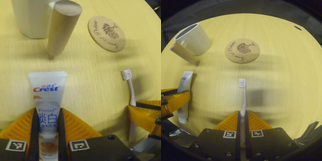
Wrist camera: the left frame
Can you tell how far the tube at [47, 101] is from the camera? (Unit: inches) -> around 5.6 inches
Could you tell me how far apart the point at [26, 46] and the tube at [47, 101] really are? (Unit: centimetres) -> around 10.5 centimetres
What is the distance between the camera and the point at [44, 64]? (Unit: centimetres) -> around 16.1 centimetres
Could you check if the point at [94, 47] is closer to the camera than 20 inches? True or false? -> true
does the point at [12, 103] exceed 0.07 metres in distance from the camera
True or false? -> true
